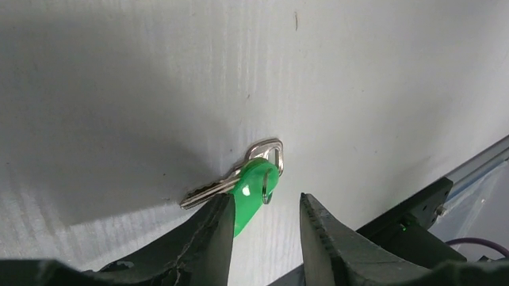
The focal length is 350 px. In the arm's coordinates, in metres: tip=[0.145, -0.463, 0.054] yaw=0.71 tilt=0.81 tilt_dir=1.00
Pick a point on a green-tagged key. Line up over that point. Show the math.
Green-tagged key: at (253, 186)
Where the gripper would land: (246, 185)
Offset right in the image ~ 0.004 m
Offset up in the image ~ -0.003 m
Image right, in the arm's axes = (cos(yaw), sin(yaw)) = (cos(0.71), sin(0.71)) = (0.758, 0.652)
Image up, in the arm's axes = (-sin(yaw), cos(yaw)) = (-0.652, 0.758)
Move = offset right * image right + offset up * image up = 0.004 * (0.758, 0.652) + (-0.003) * (-0.652, 0.758) = (0.005, 0.000) m
Target = tip + move = (0.145, -0.463) + (0.005, 0.000) = (0.150, -0.463) m
Length of the move = sqrt(0.005**2 + 0.000**2) = 0.005 m
Lined up before the move (within 0.02 m)? 0.005 < 0.02, so yes
